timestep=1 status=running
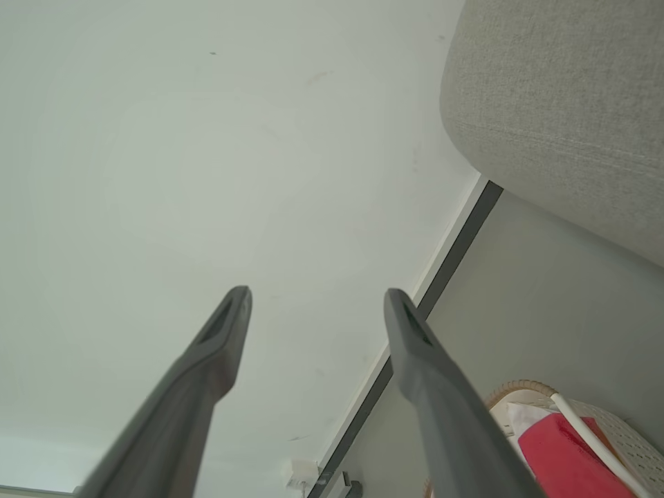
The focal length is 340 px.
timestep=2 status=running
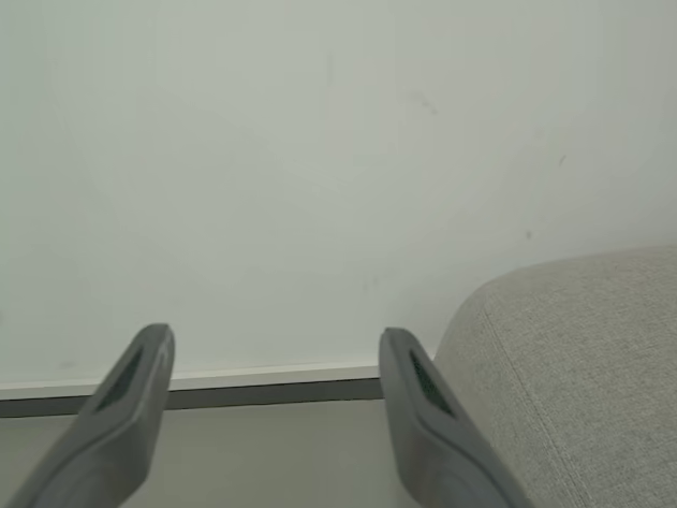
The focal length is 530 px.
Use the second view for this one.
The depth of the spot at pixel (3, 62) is 23.6 inches.
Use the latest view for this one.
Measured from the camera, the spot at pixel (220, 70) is 24.2 inches away.
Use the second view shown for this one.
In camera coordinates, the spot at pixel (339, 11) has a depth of 23.4 inches.
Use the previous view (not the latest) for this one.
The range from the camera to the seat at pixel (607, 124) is 7.4 inches.
